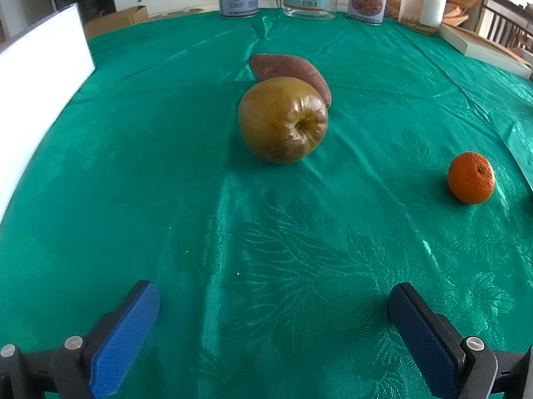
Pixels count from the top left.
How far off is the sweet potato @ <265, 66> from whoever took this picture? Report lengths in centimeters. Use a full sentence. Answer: Along the camera's viewing axis, the sweet potato @ <265, 66> is 17.5 centimeters out.
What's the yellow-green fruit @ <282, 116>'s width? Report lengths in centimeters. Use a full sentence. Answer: To grasp the yellow-green fruit @ <282, 116>, the gripper must open about 4.5 centimeters.
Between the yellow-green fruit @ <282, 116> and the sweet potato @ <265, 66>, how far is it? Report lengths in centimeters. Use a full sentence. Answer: The vector from the sweet potato @ <265, 66> to the yellow-green fruit @ <282, 116> has a length of 7.6 centimeters.
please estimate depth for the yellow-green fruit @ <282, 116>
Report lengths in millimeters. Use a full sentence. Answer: From where the picture was taken, the yellow-green fruit @ <282, 116> is about 124 millimeters away.
